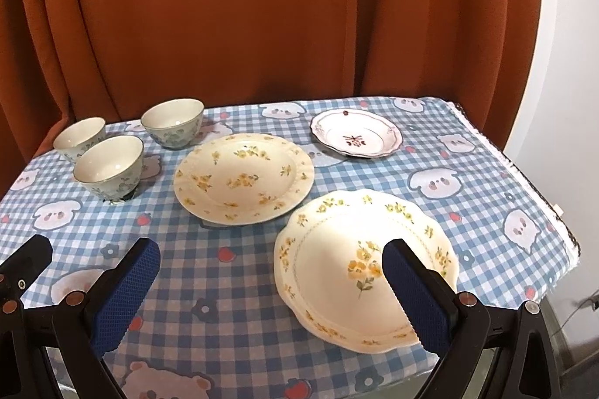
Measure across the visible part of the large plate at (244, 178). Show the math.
True size ≈ 20.4 cm
Edge pixels: (173, 179), (313, 179)
Size in the image = 313 - 173 = 140 px
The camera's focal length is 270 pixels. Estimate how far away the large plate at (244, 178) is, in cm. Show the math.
Distance from the camera = focal length * true size / size in the image = 270 * 20.4 / 140 = 39.3 cm
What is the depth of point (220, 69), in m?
0.58
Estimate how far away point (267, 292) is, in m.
0.27
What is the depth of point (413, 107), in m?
0.62
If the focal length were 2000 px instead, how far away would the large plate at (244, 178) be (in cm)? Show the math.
Distance from the camera = focal length * true size / size in the image = 2000 * 20.4 / 140 = 291.4 cm
